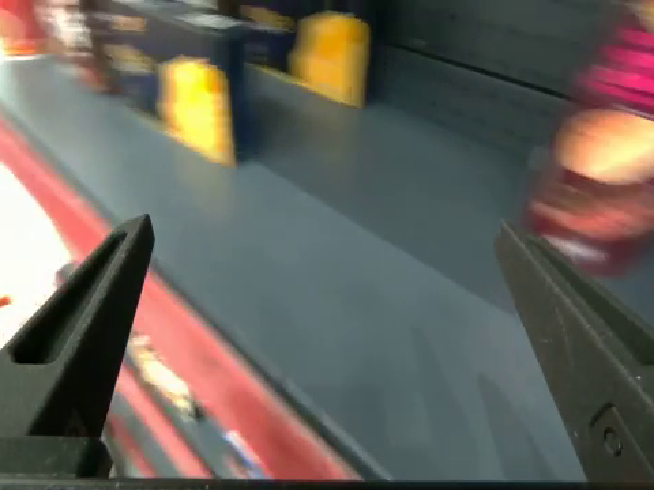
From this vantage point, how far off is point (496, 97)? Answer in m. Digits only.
0.383
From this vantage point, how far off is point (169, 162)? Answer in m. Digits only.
0.375
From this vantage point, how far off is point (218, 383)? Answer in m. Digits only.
0.267
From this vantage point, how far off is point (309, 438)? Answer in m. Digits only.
0.229
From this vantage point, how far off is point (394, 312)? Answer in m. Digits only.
0.275
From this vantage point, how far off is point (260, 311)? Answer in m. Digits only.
0.271
